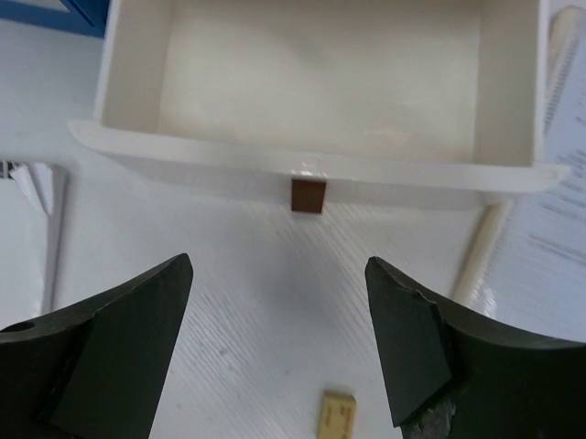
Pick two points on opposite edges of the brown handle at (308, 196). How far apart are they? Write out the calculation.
Real size ≈ 2.1 cm
Edge pixels: (291, 195), (324, 198)
Apparent size = √((324 − 291)² + (198 − 195)²) = 33 px
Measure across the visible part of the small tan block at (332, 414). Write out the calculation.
Real size ≈ 2.2 cm
Edge pixels: (320, 413), (353, 418)
Apparent size = √((353 − 320)² + (418 − 413)²) = 33 px
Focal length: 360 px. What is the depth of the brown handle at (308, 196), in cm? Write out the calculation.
Distance from the camera = focal length × real size ÷ apparent size = 360 × 2.1 ÷ 33 = 22.9 cm
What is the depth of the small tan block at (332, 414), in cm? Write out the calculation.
Distance from the camera = focal length × real size ÷ apparent size = 360 × 2.2 ÷ 33 = 24.0 cm
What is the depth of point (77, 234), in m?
0.261
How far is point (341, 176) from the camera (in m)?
0.186
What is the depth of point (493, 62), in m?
0.247
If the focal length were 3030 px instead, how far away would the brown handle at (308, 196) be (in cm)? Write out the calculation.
Distance from the camera = focal length × real size ÷ apparent size = 3030 × 2.1 ÷ 33 = 192.8 cm
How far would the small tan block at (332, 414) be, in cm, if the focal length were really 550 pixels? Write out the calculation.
Distance from the camera = focal length × real size ÷ apparent size = 550 × 2.2 ÷ 33 = 36.7 cm
